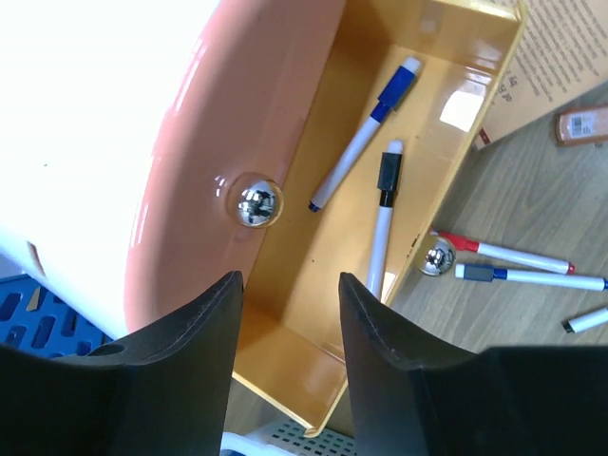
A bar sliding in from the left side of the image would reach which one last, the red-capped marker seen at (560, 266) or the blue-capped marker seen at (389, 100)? the red-capped marker
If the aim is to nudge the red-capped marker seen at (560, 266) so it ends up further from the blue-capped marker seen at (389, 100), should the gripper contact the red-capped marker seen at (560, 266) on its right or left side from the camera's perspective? left
